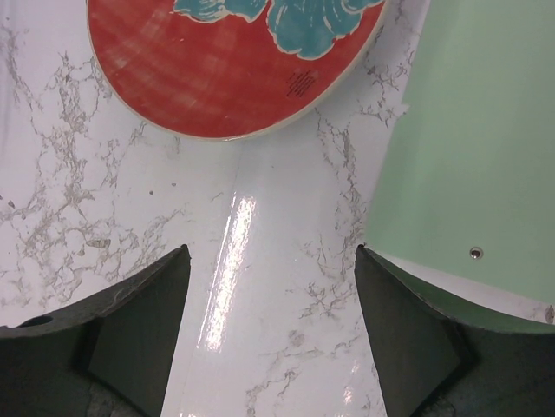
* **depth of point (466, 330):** 63 millimetres
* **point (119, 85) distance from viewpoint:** 240 millimetres
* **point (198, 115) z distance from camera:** 229 millimetres
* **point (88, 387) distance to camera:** 69 millimetres
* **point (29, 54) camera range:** 316 millimetres
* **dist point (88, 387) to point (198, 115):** 189 millimetres
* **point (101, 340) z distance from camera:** 74 millimetres
